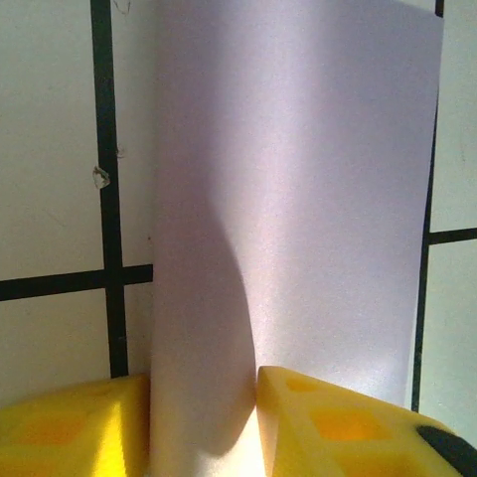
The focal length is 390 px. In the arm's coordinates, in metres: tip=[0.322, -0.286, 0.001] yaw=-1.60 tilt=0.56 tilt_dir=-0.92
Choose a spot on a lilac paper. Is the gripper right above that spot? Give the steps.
Lilac paper: at (297, 104)
Going straight down, the gripper lands at: (196, 384)
Offset right in the image ≈ 0.025 m
Offset up in the image ≈ 0.066 m
Image right, in the arm's axes = (cos(yaw), sin(yaw)) = (cos(-1.60), sin(-1.60)) = (-0.029, -1.000)
Image up, in the arm's axes = (-sin(yaw), cos(yaw)) = (1.000, -0.029)
Move = offset right * image right + offset up * image up = 0.025 * (-0.029, -1.000) + 0.066 * (1.000, -0.029) = (0.065, -0.027) m
Goal = tip + move = (0.322, -0.286) + (0.065, -0.027) = (0.387, -0.313) m
Distance to move = sqrt(0.065^2 + (-0.027)^2) = 0.070 m
Lined up (within 0.02 m)? 0.070 >= 0.02, so no
